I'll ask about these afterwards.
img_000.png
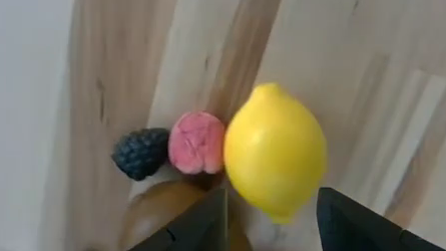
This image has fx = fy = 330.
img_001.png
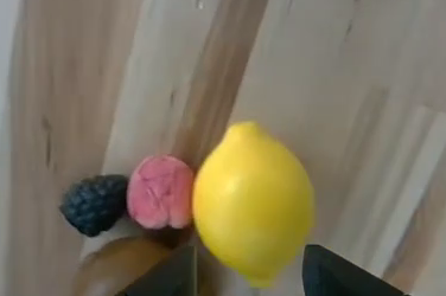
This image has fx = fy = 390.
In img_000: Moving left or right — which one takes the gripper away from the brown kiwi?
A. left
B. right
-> B
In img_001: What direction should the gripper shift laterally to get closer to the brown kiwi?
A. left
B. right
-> A
